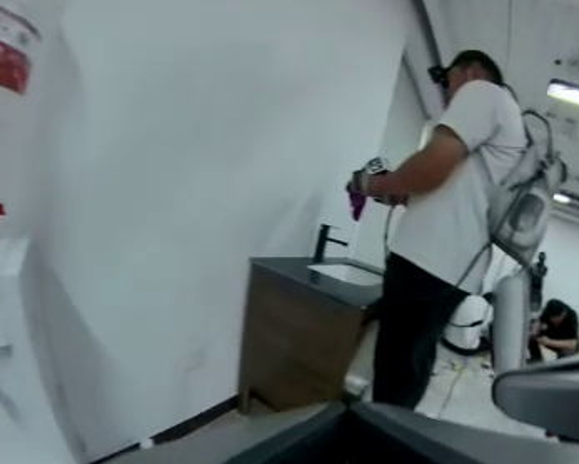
When the spot at pixel [549, 317] and the spot at pixel [516, 426] are compared by distance to the camera, the closer is the spot at pixel [516, 426].
The spot at pixel [414, 199] appears at a camera distance of 0.691 m.
Measured from the camera, the spot at pixel [314, 312] is 0.740 m away.
